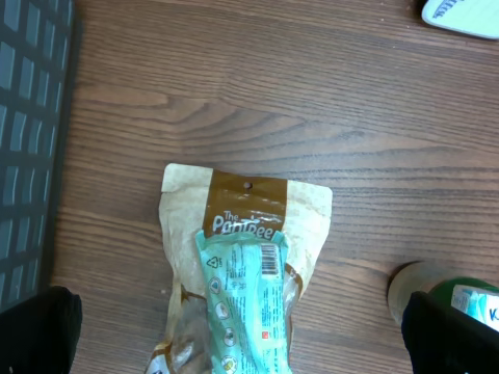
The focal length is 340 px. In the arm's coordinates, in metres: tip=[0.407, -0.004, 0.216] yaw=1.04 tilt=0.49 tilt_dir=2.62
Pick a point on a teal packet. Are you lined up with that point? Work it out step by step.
Teal packet: at (242, 259)
Spot straight below the gripper: (237, 237)
Offset right in the picture ≈ 0.005 m
Offset up in the picture ≈ -0.016 m
Picture right, in the arm's axes = (cos(yaw), sin(yaw)) = (cos(1.04), sin(1.04)) = (0.506, 0.862)
Picture up, in the arm's axes = (-sin(yaw), cos(yaw)) = (-0.862, 0.506)
Move = offset right × picture right + offset up × picture up = 0.005 × (0.506, 0.862) + (-0.016) × (-0.862, 0.506) = (0.016, -0.004) m
New position = tip + move = (0.407, -0.004) + (0.016, -0.004) = (0.423, -0.008) m
Length of the move = √(0.016² + (-0.004)²) = 0.016 m
Lined up (within 0.02 m)? 0.016 < 0.02, so yes
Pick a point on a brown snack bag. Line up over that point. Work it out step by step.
Brown snack bag: at (217, 202)
Spot straight below the gripper: (237, 237)
Offset right in the picture ≈ -0.017 m
Offset up in the picture ≈ 0.029 m
Picture right, in the arm's axes = (cos(yaw), sin(yaw)) = (cos(1.04), sin(1.04)) = (0.506, 0.862)
Picture up, in the arm's axes = (-sin(yaw), cos(yaw)) = (-0.862, 0.506)
Move = offset right × picture right + offset up × picture up = -0.017 × (0.506, 0.862) + 0.029 × (-0.862, 0.506) = (-0.034, 0.000) m
New position = tip + move = (0.407, -0.004) + (-0.034, 0.000) = (0.373, -0.004) m
Length of the move = √((-0.034)² + 0.000²) = 0.034 m
Lined up before the move (within 0.02 m)? 0.034 ≥ 0.02, so no
